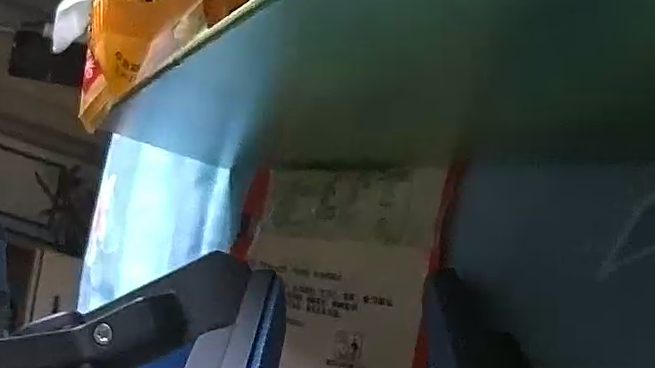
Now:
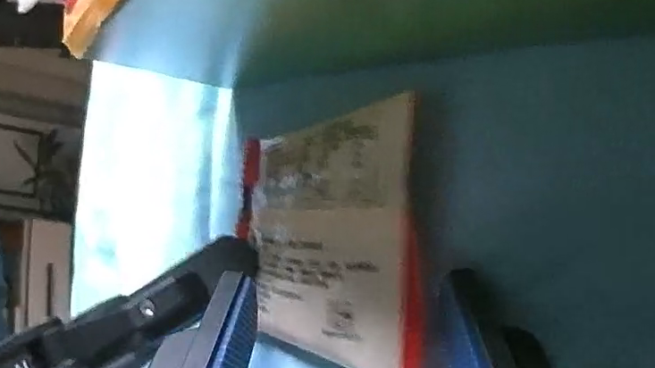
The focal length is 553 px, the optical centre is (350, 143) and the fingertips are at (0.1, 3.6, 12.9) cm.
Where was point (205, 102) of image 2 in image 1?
[205, 175]
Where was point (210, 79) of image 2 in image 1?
[210, 160]
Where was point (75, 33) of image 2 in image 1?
[89, 111]
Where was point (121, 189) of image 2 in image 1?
[127, 238]
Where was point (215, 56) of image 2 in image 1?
[214, 144]
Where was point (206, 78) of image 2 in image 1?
[206, 159]
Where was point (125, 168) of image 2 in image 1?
[132, 218]
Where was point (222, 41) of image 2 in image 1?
[219, 134]
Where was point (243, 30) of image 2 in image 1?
[239, 127]
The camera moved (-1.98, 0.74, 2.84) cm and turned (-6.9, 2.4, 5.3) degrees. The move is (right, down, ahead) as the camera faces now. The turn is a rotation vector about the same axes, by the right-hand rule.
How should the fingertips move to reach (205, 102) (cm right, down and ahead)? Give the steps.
Match in image 1: (205, 175)
Lens distortion: small
Without the rotation = (205, 175) rotated by (6.9, -2.4, -5.3) degrees = (181, 123)
Parallax in x = 181 - 205 = -24 px
Pixels from centre = 181 - 350 = -169 px
Depth = (focal length * move right - pixels from centre * move ahead) / parallax = (553 * (-1.98) - (-169) * 2.84) / (-24) = (-1094.94 - (-479.96)) / (-24) = -614.98 / (-24) = 25.6 cm
Right of the camera ~ -7.0 cm
Down from the camera ~ -1.9 cm
Offset = (right, down, depth) - fingertips = (-7.0, -1.9, 25.6) - (0.1, 3.6, 12.9) = (-7.1, -5.5, 12.7) cm
Between the fingers? no
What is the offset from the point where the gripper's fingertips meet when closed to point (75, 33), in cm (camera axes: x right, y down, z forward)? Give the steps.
Match in image 1: (89, 111)
Lens distortion: too large to triangulate
Depth ~ 13.7 cm
Right of the camera ~ -7.6 cm
Down from the camera ~ -3.0 cm
Offset = (right, down, depth) - fingertips = (-7.6, -3.0, 13.7) - (0.1, 3.6, 12.9) = (-7.7, -6.6, 0.8) cm
Between the fingers? no
